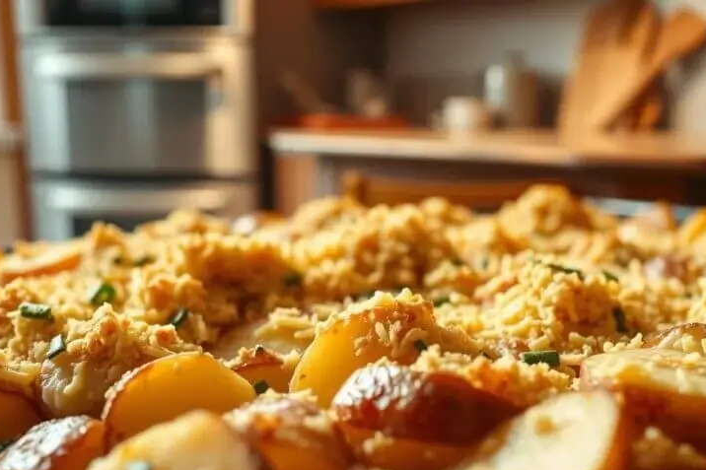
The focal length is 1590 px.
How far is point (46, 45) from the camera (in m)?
3.526
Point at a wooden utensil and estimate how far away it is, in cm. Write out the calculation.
Location: (666, 52)
Edges: (589, 127), (702, 17)
Apparent span = √((702 - 589)² + (127 - 17)²) = 158 px
True span ≈ 33.5 cm
Depth = focal length · true span / apparent span = 1590 · 33.5 / 158 = 337.1 cm
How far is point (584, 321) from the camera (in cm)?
156.6
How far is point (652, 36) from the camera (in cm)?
339.0
